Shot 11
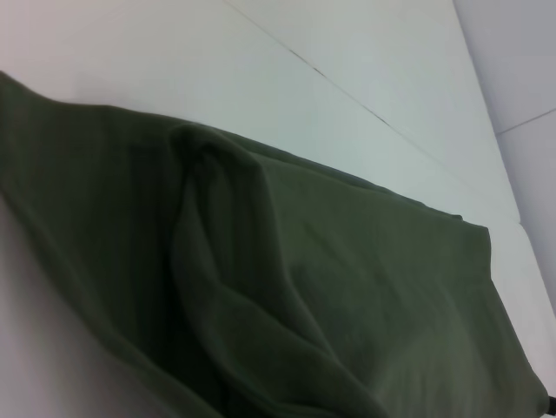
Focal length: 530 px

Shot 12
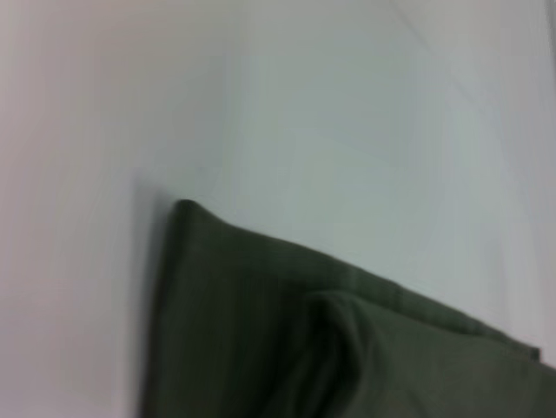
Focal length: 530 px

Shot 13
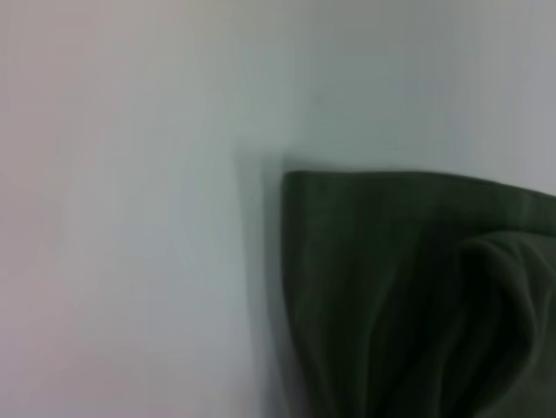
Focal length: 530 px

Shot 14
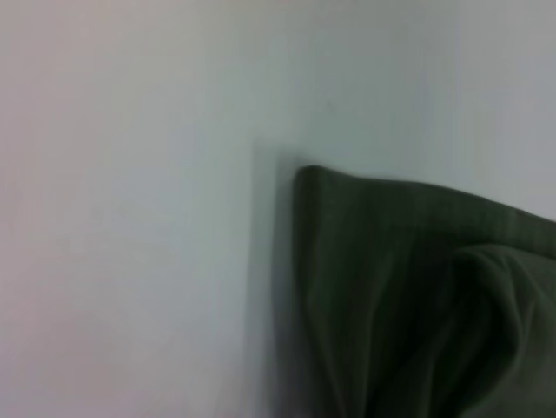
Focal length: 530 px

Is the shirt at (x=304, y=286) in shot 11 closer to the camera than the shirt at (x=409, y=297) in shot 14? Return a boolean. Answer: False
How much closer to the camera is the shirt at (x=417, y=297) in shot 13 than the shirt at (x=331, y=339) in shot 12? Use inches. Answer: 1.4 inches
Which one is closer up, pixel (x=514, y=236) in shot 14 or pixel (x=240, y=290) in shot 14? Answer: Pixel (x=240, y=290) in shot 14
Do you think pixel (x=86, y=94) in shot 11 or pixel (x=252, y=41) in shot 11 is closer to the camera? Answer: Pixel (x=86, y=94) in shot 11
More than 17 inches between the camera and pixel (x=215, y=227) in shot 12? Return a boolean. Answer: False
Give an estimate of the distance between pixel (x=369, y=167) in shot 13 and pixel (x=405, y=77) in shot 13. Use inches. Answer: 1.8 inches
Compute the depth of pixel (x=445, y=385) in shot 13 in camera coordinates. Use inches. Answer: 7.9 inches
